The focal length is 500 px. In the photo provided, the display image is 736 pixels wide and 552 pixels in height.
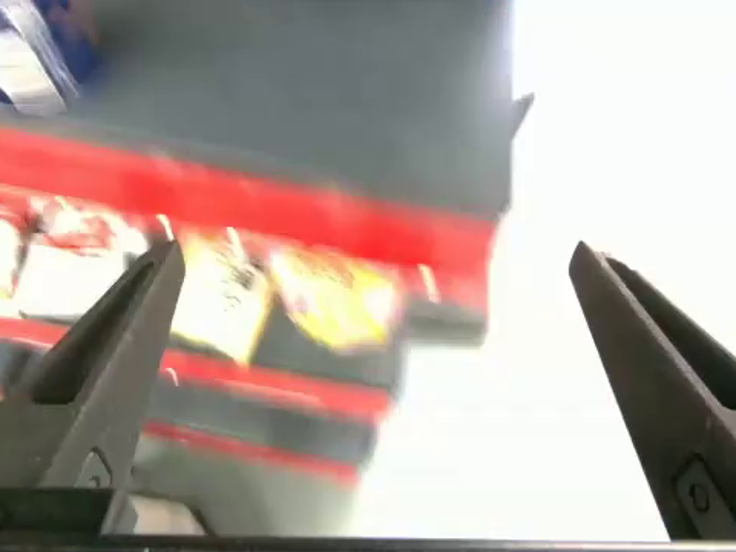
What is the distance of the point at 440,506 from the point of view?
1063 millimetres

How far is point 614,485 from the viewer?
111.5 centimetres

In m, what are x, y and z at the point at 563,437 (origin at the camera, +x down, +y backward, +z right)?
(0.360, -1.145, 0.432)

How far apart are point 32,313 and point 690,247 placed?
4.755 feet

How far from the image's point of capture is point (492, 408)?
1.155 meters

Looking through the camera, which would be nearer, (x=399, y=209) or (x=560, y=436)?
(x=399, y=209)

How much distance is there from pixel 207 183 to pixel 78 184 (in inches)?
3.03

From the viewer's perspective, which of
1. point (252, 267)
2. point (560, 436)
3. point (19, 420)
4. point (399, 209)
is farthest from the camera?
point (560, 436)

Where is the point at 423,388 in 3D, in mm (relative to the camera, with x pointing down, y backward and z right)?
(258, -1159, 127)

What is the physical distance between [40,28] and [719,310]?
147.7 centimetres

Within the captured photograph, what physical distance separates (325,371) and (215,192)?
1.377ft

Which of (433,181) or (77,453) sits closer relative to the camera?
(77,453)

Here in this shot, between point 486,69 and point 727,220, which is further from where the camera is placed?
point 727,220

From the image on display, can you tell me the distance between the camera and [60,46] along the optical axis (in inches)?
9.61

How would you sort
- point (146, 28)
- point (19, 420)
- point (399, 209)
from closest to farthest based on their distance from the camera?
1. point (19, 420)
2. point (399, 209)
3. point (146, 28)

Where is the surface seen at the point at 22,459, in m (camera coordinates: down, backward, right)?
(0.024, -0.064, -0.046)

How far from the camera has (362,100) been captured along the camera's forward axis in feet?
0.975

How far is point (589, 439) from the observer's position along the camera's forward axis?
3.768 ft

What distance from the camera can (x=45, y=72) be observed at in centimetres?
23.5

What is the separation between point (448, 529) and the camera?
104.9 cm

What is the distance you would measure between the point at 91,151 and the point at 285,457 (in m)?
0.826

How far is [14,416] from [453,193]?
23.2 cm

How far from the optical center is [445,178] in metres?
0.276
